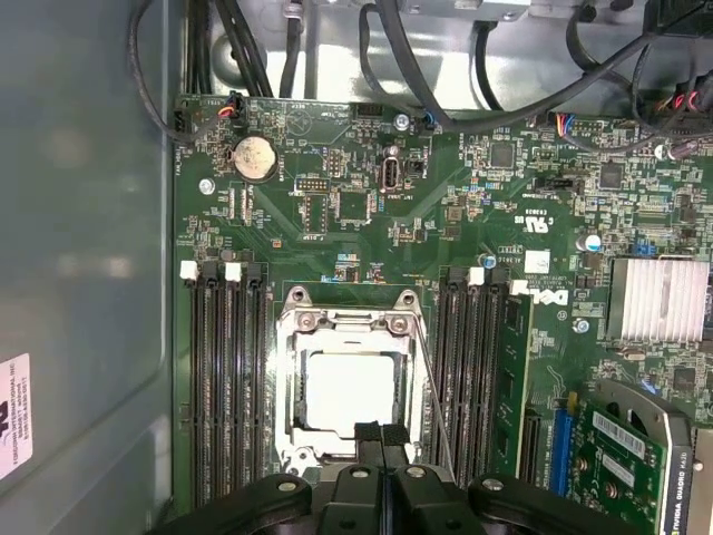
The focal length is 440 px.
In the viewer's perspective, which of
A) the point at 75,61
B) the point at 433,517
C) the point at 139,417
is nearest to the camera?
the point at 433,517

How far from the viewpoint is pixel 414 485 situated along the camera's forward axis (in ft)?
0.349

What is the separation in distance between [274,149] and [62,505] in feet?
0.535

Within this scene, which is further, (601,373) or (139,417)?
(601,373)

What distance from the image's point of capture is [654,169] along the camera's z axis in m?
0.230

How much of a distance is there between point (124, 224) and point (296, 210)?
3.15 inches

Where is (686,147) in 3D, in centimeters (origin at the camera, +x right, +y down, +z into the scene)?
(17.4, -6.6, 22.9)

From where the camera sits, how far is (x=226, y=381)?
0.227 metres

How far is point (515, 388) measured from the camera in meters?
0.211

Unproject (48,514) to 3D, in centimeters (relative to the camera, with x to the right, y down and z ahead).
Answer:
(-9.5, 7.4, 13.4)

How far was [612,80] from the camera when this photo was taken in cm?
22.0

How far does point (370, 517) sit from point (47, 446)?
4.14 inches

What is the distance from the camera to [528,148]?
226 millimetres

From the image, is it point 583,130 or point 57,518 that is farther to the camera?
point 583,130

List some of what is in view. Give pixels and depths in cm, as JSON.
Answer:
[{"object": "cpu", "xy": [351, 390], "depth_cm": 22.4}, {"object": "thin metal lever", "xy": [435, 390], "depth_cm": 23.0}, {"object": "finned heat sink", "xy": [658, 295], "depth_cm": 22.4}, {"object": "socket", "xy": [294, 324], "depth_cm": 22.3}]

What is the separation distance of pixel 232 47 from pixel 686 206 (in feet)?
0.830

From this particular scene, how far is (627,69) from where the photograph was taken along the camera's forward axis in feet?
0.723

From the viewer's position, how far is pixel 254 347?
0.226 meters
